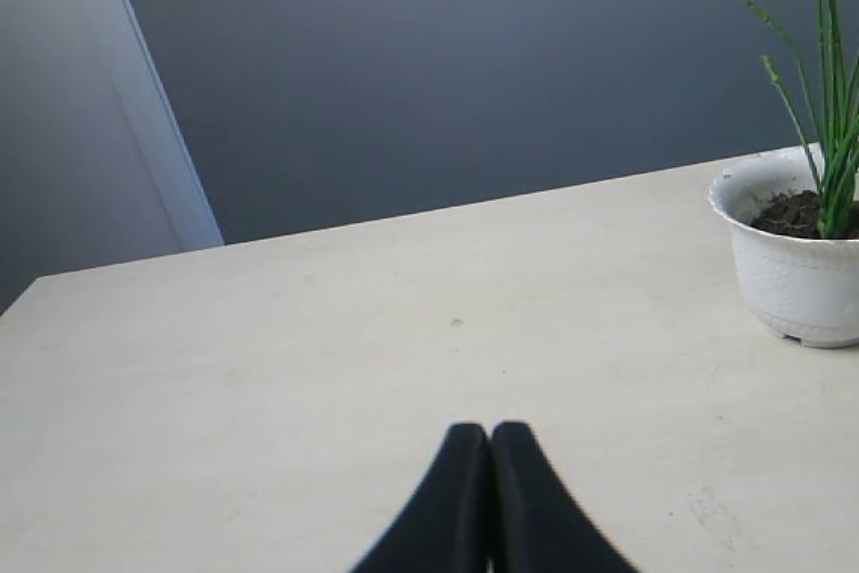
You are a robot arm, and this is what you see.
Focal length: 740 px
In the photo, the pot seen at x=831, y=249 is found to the right of the gripper.
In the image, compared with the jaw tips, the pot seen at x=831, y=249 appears higher.
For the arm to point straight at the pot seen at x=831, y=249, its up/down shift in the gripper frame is 0.056 metres down.
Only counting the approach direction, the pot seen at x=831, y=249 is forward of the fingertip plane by 0.292 metres.
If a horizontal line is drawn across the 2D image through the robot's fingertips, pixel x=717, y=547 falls below it.
